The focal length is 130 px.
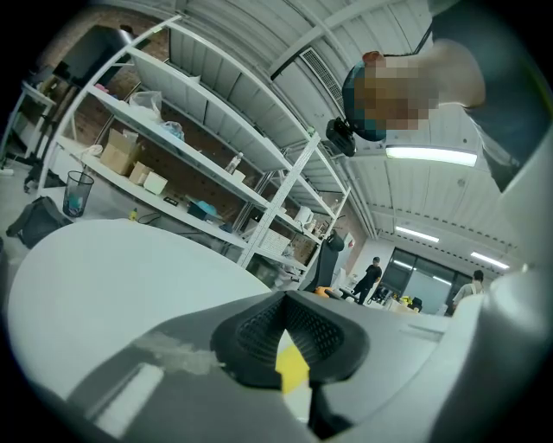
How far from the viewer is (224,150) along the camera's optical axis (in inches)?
51.86

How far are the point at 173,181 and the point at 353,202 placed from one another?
3497mm

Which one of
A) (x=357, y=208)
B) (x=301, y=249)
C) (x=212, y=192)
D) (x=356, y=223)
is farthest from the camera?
(x=356, y=223)

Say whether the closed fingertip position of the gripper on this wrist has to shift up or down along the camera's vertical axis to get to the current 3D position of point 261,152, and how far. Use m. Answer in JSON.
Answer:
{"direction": "up", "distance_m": 0.741}

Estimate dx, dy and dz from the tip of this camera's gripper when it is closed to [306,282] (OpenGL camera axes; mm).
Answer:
(472, -1054, -2220)

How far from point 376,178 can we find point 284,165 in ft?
7.62

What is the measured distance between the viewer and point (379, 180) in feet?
7.45

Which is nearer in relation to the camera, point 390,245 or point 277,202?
point 277,202

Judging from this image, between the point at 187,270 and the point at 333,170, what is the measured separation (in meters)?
2.69

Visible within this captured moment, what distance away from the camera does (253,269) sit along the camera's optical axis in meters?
1.40

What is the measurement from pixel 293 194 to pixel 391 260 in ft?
14.91

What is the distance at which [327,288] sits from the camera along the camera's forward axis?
1.24 meters

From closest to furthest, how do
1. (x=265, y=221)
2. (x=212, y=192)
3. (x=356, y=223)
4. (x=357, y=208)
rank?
(x=265, y=221)
(x=212, y=192)
(x=357, y=208)
(x=356, y=223)

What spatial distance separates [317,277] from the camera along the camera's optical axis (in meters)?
1.08

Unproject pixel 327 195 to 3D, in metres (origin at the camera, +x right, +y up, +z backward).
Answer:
(0.929, 0.589, -2.513)

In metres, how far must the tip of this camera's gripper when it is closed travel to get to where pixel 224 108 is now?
1.14

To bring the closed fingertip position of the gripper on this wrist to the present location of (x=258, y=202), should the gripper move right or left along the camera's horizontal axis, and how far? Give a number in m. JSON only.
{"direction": "left", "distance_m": 0.201}

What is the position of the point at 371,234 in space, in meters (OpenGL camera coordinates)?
(3.067, -0.333, -3.920)

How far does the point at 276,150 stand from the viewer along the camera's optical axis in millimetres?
1047

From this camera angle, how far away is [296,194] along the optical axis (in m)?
1.75

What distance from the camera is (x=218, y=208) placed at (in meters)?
1.46

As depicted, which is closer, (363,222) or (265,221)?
(265,221)

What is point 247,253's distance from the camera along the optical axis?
112.6 cm

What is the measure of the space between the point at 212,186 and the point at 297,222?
1.06m

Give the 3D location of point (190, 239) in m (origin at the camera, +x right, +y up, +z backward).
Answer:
(-0.947, -0.157, -1.200)

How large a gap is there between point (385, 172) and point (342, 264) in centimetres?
198.2
